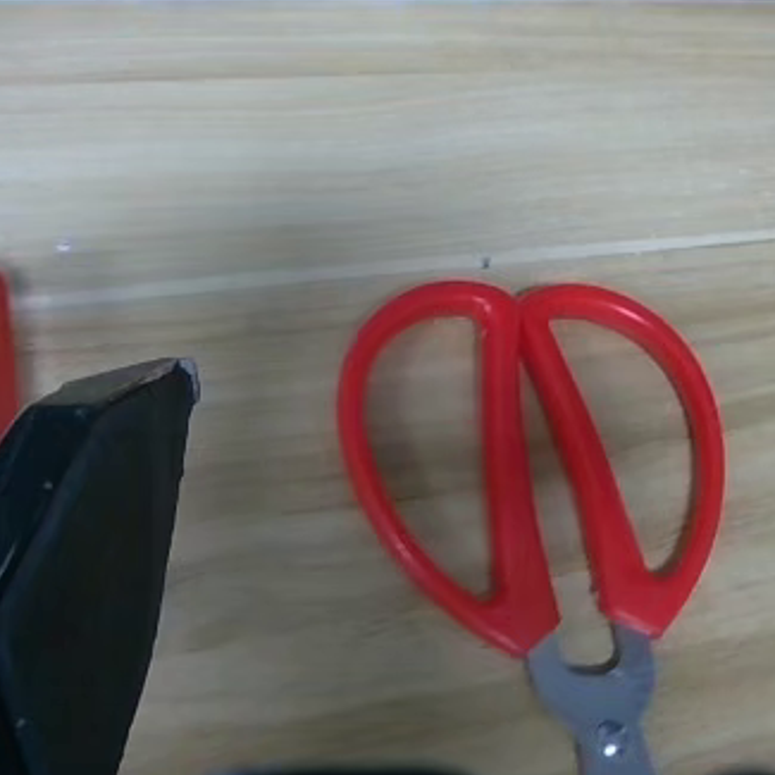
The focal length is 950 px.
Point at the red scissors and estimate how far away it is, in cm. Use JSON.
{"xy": [594, 699], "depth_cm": 17.7}
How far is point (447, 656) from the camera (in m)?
0.186
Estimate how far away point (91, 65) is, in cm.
24.3
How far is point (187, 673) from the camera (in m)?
0.174
